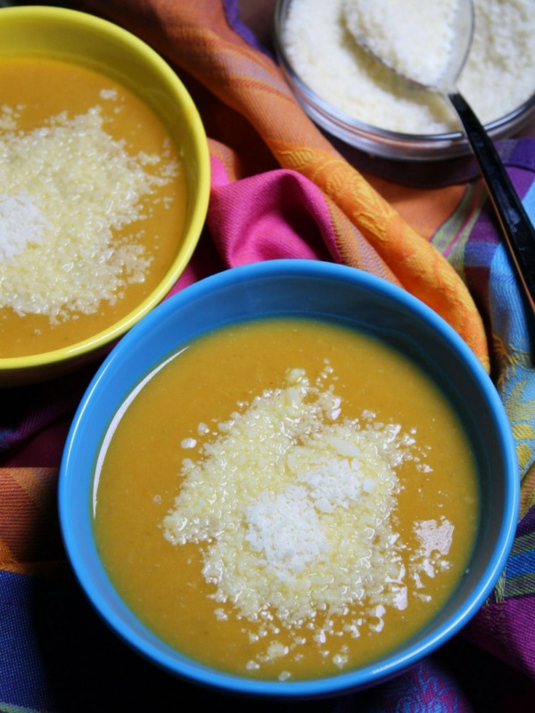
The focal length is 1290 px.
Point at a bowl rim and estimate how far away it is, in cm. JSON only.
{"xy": [386, 661], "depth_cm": 40.4}
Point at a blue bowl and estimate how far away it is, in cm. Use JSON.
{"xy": [319, 303], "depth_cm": 47.2}
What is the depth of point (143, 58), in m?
0.52
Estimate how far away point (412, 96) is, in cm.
58.5
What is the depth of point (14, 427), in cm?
49.8
